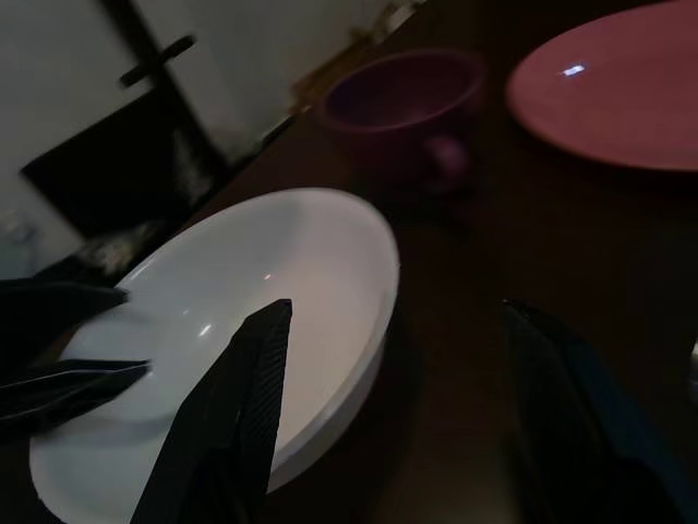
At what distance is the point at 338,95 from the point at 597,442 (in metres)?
0.234

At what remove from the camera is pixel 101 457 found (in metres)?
0.162

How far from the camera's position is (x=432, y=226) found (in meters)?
0.239

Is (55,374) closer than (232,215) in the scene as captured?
Yes

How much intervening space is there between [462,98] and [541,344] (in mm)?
161

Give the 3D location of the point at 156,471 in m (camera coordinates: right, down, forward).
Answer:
(-0.030, 0.034, 0.070)

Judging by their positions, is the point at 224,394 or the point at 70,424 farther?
the point at 70,424

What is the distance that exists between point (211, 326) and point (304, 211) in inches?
3.01

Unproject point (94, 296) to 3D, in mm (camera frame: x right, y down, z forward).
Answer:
(-123, 20, 218)

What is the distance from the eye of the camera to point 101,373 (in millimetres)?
177

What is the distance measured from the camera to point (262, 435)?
79mm

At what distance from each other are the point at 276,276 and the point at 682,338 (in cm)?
17.4

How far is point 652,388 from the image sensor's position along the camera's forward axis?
147 mm

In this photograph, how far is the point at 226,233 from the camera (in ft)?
0.773

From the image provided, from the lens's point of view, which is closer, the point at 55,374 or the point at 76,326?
the point at 55,374

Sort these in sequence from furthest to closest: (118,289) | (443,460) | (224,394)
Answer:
(118,289) > (443,460) > (224,394)

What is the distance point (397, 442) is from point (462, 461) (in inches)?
0.91

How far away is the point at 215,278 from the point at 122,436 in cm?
8.9

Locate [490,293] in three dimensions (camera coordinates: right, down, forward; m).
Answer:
(0.063, 0.016, 0.194)

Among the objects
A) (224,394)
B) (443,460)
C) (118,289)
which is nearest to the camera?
(224,394)

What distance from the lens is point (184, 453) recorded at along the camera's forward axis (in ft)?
0.219

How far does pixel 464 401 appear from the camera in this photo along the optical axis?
6.41 inches

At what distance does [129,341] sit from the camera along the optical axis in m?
0.216
